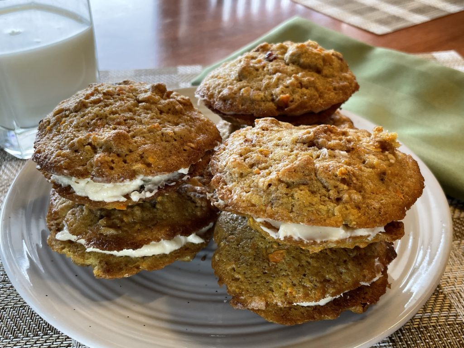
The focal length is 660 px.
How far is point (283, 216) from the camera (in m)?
0.257
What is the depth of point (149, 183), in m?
0.298
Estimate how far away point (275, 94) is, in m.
0.335
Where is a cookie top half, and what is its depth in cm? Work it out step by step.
Location: (316, 175)
Opposite edges: (212, 168), (422, 182)
Span in the image = sqrt((422 - 212)**2 + (182 - 168)**2) = 210 px
Actual span ~ 8.7 cm
Distance from the camera = focal length * actual span / span in the image = 660 * 8.7 / 210 = 27.3 cm
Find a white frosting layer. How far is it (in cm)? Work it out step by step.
Location: (144, 248)
Opposite edges: (58, 239), (204, 240)
Span in the image = sqrt((204 - 58)**2 + (240 - 239)**2) = 146 px
Actual span ~ 6.9 cm
Distance from the camera = focal length * actual span / span in the image = 660 * 6.9 / 146 = 31.2 cm
